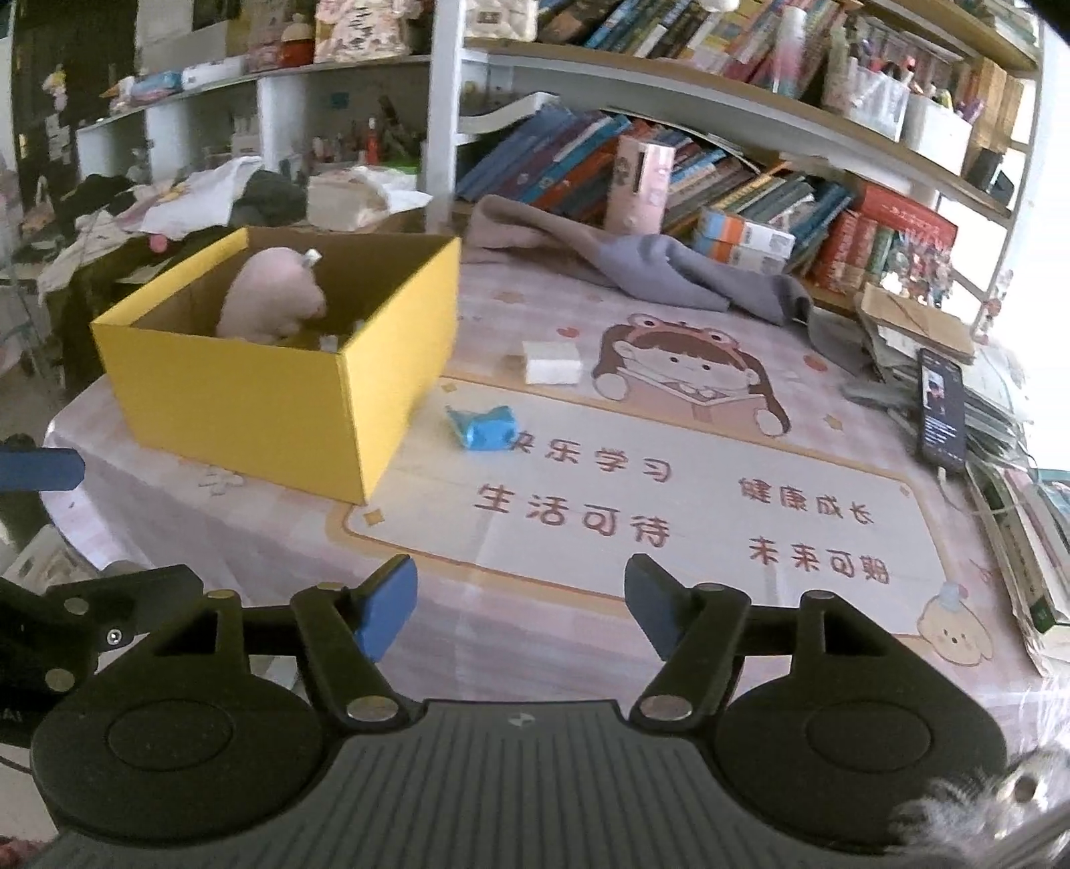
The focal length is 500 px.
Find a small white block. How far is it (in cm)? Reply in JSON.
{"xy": [550, 353], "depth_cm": 44.4}
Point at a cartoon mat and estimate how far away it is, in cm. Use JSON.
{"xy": [669, 482], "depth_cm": 37.0}
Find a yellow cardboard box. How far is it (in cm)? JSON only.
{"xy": [267, 408], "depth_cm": 27.7}
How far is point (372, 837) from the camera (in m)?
0.036
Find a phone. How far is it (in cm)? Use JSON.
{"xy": [941, 408], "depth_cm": 42.8}
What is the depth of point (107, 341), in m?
0.270
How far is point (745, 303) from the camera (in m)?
0.625
